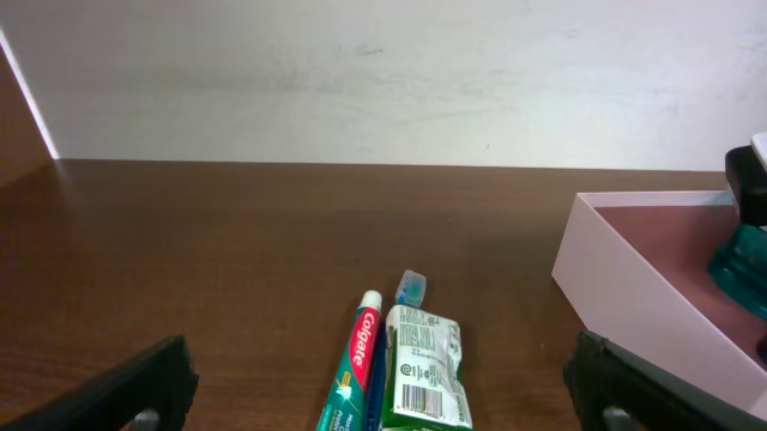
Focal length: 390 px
When the blue Listerine bottle @ (738, 262) is dragged toward the photo's centre, which side of it trails, left or right? Answer: right
Nudging the box @ (642, 238) so it sits further from the image's vertical centre line means moving it which way, left or right? Answer: right
If a hand at the photo's centre reaches for the blue Listerine bottle @ (738, 262), does it go left or right? Answer: right
